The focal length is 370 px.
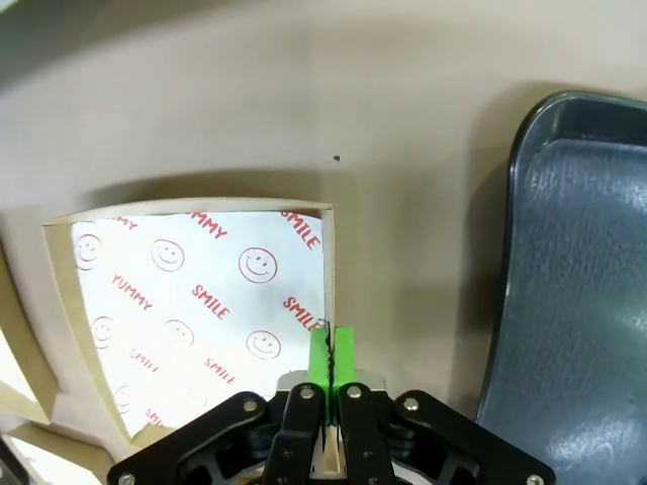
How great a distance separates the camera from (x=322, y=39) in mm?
127

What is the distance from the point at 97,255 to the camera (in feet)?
0.534

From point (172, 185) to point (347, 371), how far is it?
4.22 inches

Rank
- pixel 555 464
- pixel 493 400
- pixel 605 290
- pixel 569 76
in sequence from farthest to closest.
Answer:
pixel 555 464 > pixel 493 400 > pixel 605 290 > pixel 569 76

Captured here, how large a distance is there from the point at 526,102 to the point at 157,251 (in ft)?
0.578

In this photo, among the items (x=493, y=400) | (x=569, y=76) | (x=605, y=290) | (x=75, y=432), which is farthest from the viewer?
(x=75, y=432)

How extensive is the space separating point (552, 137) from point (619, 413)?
8.09 inches

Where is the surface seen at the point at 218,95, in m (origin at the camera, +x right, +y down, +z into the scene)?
(-0.043, -0.064, 0.137)

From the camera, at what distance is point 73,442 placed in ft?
0.775

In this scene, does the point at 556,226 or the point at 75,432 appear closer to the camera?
the point at 556,226

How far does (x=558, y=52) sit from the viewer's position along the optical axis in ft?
0.386

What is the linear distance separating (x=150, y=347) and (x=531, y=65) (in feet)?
0.754

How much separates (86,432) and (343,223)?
0.271m

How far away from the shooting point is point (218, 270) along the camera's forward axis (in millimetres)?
160

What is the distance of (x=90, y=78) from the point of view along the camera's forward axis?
0.442 feet

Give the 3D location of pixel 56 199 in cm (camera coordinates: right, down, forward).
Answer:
(-14.3, -2.8, 15.8)

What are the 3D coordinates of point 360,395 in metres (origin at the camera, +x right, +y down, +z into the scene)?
(0.011, 0.043, 0.104)

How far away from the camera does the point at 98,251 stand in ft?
0.531

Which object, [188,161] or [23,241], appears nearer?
[188,161]

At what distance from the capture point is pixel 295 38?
127mm

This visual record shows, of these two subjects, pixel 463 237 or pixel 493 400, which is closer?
pixel 463 237

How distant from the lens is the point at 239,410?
0.097 m

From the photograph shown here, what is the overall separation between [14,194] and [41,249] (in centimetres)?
3.8
